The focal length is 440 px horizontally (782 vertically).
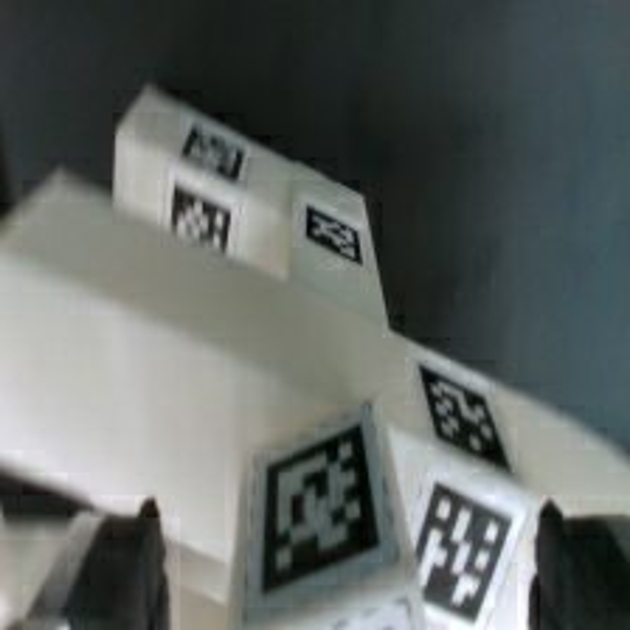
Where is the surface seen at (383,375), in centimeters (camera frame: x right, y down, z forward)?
(1.5, 0.9, 10.6)

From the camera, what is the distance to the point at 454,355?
0.671ft

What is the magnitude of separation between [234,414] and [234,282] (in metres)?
0.020

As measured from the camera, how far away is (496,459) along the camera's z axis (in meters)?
0.104

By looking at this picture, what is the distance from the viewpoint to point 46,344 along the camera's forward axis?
8.9cm

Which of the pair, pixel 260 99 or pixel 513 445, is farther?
pixel 260 99

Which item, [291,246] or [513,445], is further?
[291,246]

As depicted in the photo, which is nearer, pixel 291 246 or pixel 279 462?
pixel 279 462

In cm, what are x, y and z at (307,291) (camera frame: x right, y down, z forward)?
(-0.3, -0.3, 11.5)

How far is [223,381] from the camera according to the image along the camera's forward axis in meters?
0.092

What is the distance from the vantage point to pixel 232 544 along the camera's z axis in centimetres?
9.9

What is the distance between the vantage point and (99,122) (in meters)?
0.176

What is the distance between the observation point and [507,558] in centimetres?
10.4

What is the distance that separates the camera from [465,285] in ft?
0.644

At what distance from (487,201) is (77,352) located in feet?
0.517

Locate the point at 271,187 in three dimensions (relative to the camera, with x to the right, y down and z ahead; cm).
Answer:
(-1.7, -2.5, 16.1)

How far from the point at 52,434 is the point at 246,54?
108 mm

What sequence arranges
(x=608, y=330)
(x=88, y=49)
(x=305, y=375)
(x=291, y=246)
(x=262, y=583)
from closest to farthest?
(x=262, y=583), (x=305, y=375), (x=291, y=246), (x=88, y=49), (x=608, y=330)

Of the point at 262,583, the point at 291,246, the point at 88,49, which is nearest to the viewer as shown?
the point at 262,583

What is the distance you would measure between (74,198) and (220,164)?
0.059 m

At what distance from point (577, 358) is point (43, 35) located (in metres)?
0.238

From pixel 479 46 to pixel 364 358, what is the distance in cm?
10.5

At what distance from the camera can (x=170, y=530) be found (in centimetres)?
9.8
